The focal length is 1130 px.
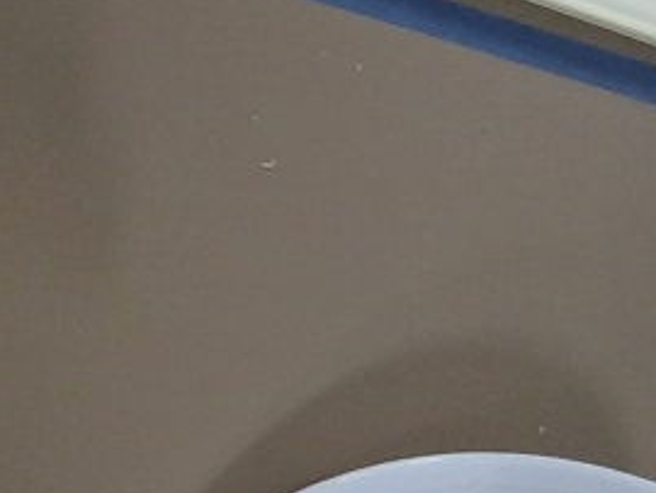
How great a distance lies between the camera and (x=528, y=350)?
302 millimetres

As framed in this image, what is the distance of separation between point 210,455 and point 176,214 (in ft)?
0.20

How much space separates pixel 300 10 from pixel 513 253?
0.276 feet

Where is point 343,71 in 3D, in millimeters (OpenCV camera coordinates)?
(4, -44, 286)

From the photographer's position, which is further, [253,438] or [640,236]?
[640,236]

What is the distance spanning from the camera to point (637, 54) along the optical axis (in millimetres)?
306

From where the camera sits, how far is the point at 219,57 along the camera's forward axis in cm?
27.7

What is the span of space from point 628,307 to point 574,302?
16mm

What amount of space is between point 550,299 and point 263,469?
0.09 m

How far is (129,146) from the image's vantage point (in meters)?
0.27

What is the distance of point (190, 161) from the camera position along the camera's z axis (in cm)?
27.6

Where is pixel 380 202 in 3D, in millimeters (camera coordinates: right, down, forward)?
(13, -11, 290)

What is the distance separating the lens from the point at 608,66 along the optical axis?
0.30 m

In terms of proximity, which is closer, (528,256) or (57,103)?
(57,103)

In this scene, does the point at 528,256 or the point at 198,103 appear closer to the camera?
the point at 198,103

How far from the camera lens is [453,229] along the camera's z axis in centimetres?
29.5

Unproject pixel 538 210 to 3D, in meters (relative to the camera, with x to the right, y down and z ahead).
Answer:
(0.055, -0.010, 0.301)

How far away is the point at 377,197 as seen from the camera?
28.9 centimetres

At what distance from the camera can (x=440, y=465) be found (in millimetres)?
273

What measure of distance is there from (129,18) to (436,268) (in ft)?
0.33

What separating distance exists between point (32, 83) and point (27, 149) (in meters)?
0.01
